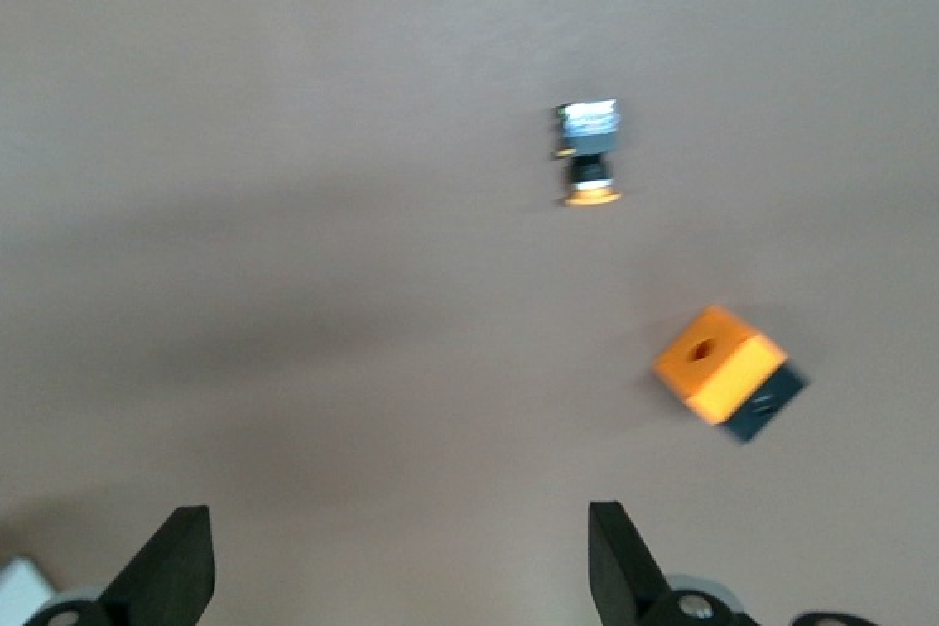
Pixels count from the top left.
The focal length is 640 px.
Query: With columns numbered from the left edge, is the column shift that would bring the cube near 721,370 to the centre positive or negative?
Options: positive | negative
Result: negative
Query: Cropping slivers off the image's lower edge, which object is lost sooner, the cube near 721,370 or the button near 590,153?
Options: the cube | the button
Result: the cube
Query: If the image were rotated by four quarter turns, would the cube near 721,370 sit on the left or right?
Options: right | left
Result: right
